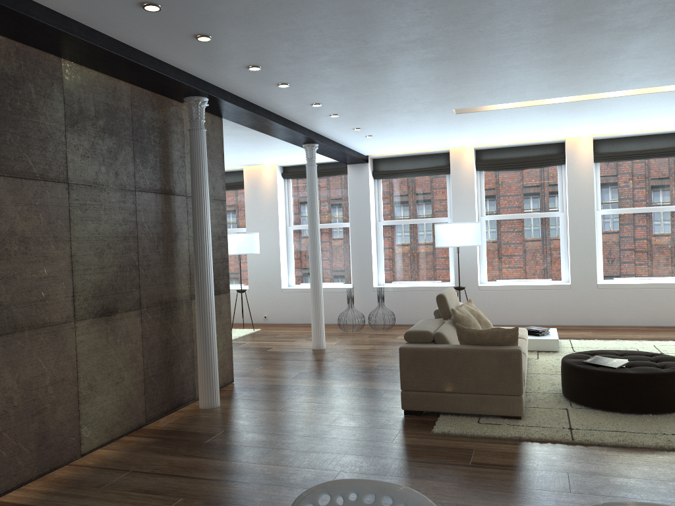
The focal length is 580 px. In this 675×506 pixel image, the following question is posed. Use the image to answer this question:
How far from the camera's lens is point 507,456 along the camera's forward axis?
13.0ft

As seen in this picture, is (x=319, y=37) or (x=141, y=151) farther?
(x=141, y=151)

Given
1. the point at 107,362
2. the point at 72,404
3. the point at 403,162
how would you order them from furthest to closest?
the point at 403,162 → the point at 107,362 → the point at 72,404

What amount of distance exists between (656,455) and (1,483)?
166 inches

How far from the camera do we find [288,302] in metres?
11.0

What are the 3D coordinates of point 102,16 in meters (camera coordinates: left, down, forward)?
(1.50, -1.51, 3.73)

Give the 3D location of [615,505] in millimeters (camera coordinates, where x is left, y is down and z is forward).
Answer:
(-679, 618, 1428)

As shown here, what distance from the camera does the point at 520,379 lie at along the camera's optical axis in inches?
184

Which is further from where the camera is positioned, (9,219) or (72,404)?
(72,404)

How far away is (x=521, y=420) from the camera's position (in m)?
4.68

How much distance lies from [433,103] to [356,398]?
10.8ft

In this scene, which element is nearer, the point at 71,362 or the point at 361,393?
the point at 71,362

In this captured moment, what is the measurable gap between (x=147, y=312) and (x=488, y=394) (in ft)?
9.69

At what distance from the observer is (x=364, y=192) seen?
10441mm

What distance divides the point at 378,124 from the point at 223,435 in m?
4.46

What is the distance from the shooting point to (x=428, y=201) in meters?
10.4

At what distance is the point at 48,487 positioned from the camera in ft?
12.3

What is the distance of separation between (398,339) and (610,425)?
4.51 meters

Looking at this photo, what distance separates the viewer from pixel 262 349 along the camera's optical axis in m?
8.43

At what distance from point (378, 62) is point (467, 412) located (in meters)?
3.00

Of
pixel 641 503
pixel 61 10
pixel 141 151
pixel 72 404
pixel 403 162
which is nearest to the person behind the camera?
pixel 641 503

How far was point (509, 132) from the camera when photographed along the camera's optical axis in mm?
8521

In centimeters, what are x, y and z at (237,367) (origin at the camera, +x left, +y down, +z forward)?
(124, 142, 726)
